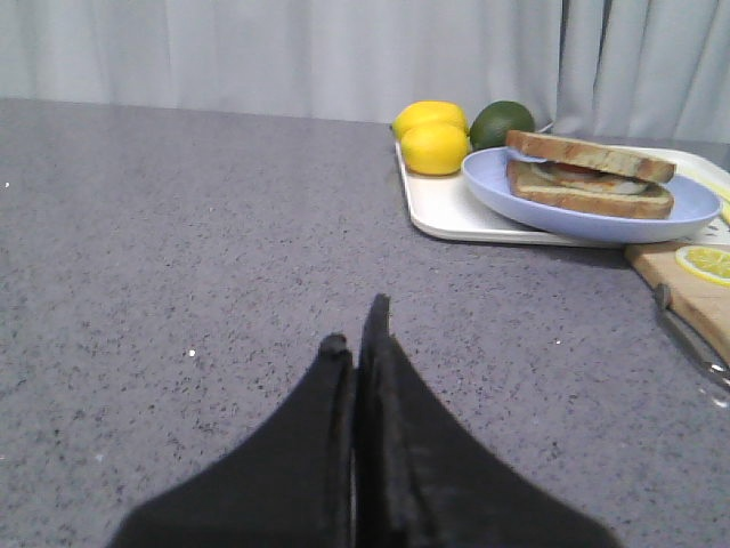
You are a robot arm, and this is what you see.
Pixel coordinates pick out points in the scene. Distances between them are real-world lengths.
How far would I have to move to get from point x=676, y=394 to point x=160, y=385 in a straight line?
11.4 inches.

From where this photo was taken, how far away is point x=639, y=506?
10.0 inches.

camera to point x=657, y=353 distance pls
14.0 inches.

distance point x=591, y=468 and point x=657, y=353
4.7 inches.

